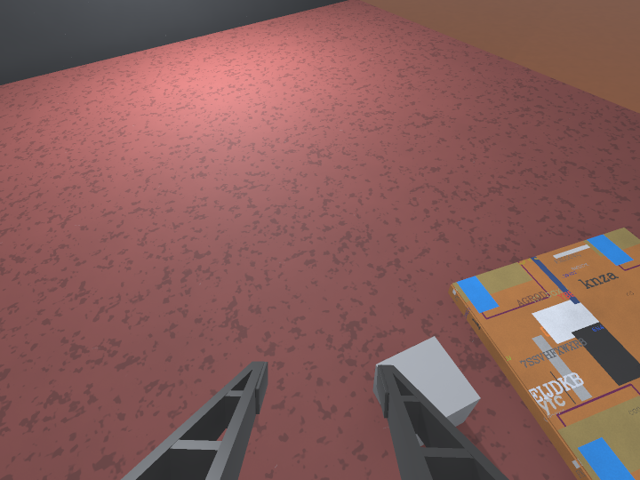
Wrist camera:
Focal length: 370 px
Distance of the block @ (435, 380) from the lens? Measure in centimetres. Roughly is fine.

about 21 cm

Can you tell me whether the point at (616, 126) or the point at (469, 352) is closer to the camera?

the point at (469, 352)

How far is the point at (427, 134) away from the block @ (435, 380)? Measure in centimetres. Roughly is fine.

about 33 cm

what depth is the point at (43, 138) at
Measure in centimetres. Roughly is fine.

about 51 cm

